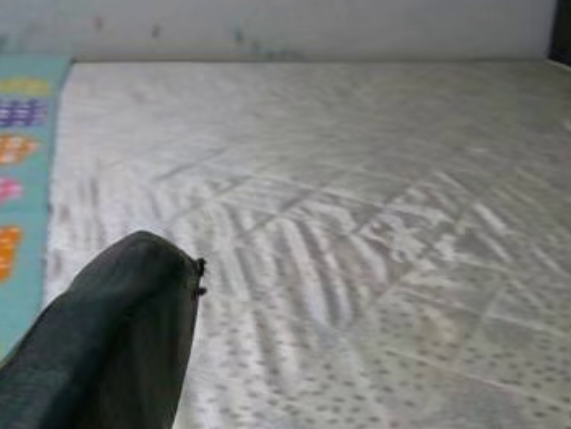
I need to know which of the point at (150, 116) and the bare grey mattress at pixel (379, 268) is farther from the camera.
The point at (150, 116).

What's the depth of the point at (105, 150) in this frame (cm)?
~99.3 centimetres.

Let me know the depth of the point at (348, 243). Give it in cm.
~73.7 centimetres.

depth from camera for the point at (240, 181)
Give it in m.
~0.901 metres.

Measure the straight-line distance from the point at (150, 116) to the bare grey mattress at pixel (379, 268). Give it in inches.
~23.9 inches.

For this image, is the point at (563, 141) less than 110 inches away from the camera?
Yes.

